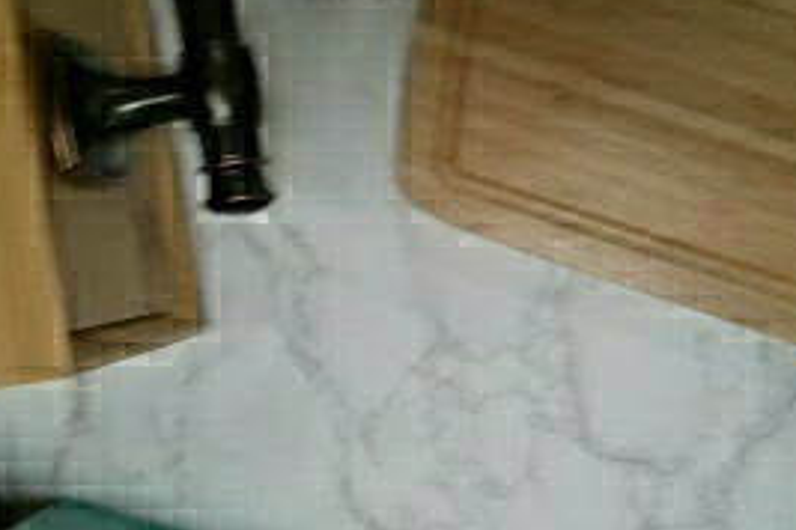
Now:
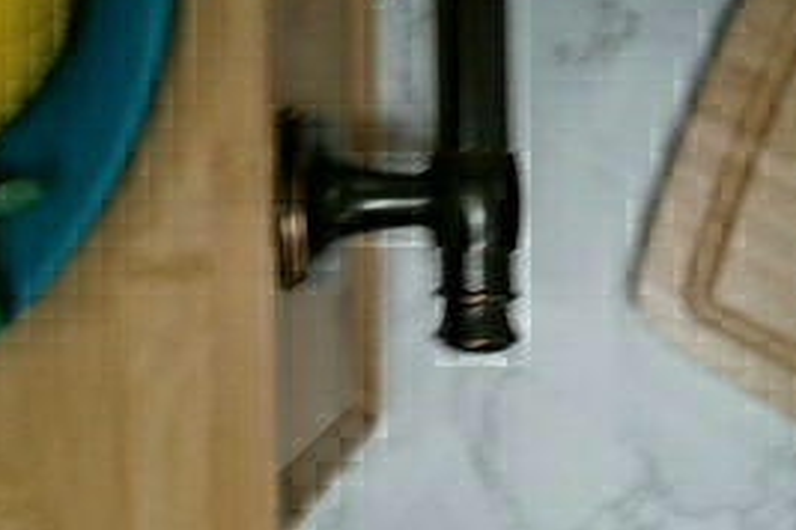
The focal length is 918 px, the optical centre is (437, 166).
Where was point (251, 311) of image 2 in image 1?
[22, 178]
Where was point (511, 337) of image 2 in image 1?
[267, 194]
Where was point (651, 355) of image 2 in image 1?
[424, 233]
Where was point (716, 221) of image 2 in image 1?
[450, 106]
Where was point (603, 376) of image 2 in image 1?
[388, 259]
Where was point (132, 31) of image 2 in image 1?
out of view
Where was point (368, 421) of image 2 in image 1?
[186, 324]
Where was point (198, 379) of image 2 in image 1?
out of view
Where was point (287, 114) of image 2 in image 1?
[46, 38]
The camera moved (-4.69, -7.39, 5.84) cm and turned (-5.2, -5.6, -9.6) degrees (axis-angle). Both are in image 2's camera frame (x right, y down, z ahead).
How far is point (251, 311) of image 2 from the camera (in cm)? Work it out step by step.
In image 1: (22, 178)
Lens distortion: small
Corrected for the turn = (22, 178) rotated by (5.2, 5.6, 9.6) degrees = (134, 36)
Disparity in y = 36 - 311 = -275 px
Pixels from centre = 36 - 166 = -130 px
Depth = (focal length * move down - pixels from centre * move ahead) / disparity = (918 * (-7.39) - (-130) * 5.84) / (-275) = (-6784.02 - (-759.2)) / (-275) = -6024.82 / (-275) = 21.9 cm
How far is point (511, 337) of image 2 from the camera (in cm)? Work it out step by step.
In image 1: (267, 194)
Lens distortion: small
Corrected for the turn = (267, 194) rotated by (5.2, 5.6, 9.6) degrees = (362, 90)
Disparity in y = 90 - 337 = -247 px
Pixels from centre = 90 - 166 = -76 px
Depth = (focal length * move down - pixels from centre * move ahead) / disparity = (918 * (-7.39) - (-76) * 5.84) / (-247) = (-6784.02 - (-443.84)) / (-247) = -6340.18 / (-247) = 25.7 cm
